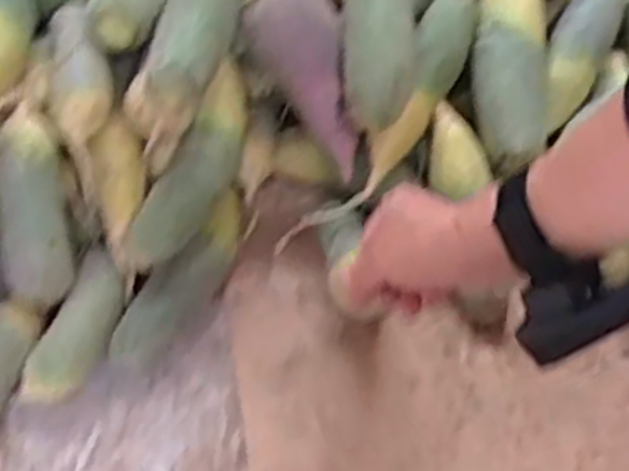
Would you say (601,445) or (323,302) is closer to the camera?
(601,445)

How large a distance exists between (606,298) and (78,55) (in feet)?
1.557

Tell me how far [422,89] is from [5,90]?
34.0cm

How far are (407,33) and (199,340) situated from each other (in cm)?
31.2

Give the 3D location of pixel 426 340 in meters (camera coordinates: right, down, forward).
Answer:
(0.092, 0.086, 0.786)

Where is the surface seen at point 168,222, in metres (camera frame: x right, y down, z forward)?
(-0.117, -0.010, 0.775)

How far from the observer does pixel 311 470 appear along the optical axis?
2.348 ft

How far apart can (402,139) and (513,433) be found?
10.25 inches

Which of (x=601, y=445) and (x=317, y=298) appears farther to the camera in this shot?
(x=317, y=298)

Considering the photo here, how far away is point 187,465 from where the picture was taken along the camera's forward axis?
2.389 feet

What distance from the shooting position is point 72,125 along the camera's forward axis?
29.71 inches

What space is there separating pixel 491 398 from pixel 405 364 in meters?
0.074

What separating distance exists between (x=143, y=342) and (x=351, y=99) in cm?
25.9

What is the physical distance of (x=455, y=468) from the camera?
2.341 ft

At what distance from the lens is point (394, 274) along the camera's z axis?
1.956 feet

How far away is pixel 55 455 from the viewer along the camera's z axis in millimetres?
732

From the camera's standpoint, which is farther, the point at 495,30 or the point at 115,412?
the point at 495,30

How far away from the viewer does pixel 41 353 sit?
75.6cm

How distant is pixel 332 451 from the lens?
72.4cm

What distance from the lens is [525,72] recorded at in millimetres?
813

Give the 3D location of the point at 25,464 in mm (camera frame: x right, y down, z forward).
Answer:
(-214, 170, 728)
